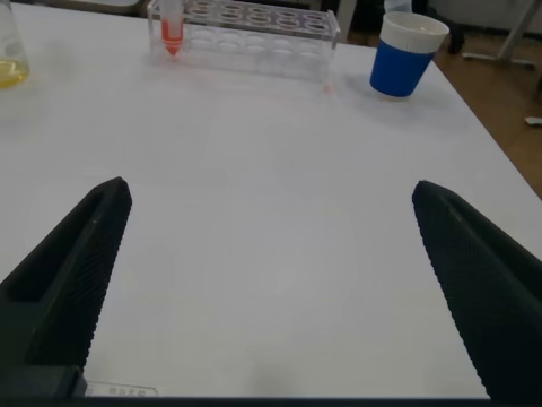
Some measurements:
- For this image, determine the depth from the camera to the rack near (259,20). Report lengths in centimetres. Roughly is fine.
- 49 centimetres
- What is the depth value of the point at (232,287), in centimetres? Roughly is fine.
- 26 centimetres
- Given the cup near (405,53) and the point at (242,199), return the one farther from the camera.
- The cup near (405,53)
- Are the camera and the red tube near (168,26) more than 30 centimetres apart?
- Yep
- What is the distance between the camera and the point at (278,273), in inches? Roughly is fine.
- 11 inches
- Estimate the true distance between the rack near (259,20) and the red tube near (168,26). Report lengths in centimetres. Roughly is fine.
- 12 centimetres
